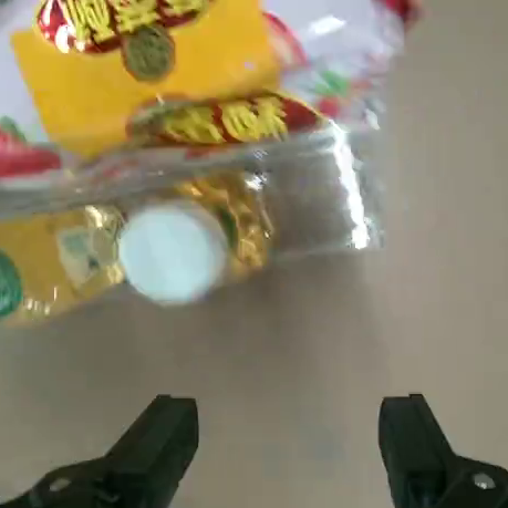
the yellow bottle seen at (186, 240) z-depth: 0.165 m
